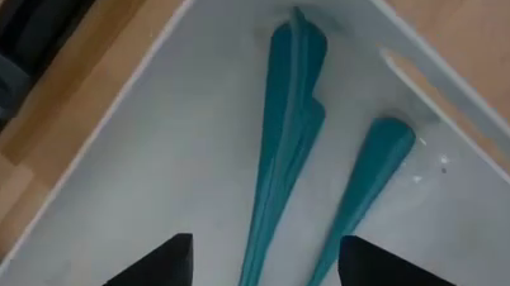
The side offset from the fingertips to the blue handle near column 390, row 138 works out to 2.0 in right.
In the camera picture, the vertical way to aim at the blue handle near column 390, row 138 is up.
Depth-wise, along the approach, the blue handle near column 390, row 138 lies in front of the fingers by 2.4 in.
